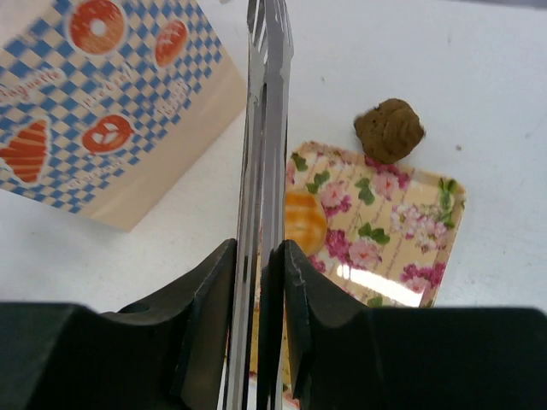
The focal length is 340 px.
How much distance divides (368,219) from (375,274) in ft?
0.213

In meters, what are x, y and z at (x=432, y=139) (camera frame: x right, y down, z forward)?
(0.196, -0.087, 0.412)

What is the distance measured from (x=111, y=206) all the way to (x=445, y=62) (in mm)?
478

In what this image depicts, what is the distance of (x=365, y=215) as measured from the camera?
0.402m

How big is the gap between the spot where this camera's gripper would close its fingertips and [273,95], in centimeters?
6.8

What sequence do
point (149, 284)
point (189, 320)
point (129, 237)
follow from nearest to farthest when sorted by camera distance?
point (189, 320) < point (149, 284) < point (129, 237)

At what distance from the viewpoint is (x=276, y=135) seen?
15.0 centimetres

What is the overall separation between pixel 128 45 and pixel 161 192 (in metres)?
0.225

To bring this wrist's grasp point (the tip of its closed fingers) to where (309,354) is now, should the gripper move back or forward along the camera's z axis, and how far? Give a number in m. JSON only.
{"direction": "back", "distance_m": 0.098}

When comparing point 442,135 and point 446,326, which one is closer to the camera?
point 446,326

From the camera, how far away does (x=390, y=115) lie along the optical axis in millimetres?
370

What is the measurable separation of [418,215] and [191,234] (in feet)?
0.964

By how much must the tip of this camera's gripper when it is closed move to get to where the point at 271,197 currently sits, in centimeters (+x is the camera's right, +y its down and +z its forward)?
(0.5, -2.2, -0.3)

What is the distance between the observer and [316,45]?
0.505 metres

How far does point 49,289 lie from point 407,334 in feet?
1.976

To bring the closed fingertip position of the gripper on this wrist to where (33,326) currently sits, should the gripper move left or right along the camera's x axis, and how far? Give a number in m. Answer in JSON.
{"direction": "left", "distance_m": 0.018}

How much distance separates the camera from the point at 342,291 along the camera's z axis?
0.089m

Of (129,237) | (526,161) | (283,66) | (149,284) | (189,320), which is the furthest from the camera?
(129,237)

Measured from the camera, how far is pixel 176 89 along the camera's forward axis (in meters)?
0.376

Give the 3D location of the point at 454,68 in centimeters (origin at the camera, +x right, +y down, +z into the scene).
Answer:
(23.5, -18.4, 43.2)

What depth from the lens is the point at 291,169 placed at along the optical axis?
44.3cm

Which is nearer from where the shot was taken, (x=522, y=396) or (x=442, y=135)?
(x=522, y=396)

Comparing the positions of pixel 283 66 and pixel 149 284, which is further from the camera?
pixel 149 284

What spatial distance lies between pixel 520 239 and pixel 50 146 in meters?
0.488

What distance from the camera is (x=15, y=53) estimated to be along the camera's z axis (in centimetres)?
24.9

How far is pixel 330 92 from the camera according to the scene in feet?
1.553

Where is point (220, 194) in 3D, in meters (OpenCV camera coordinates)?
(-0.074, -0.022, 0.472)
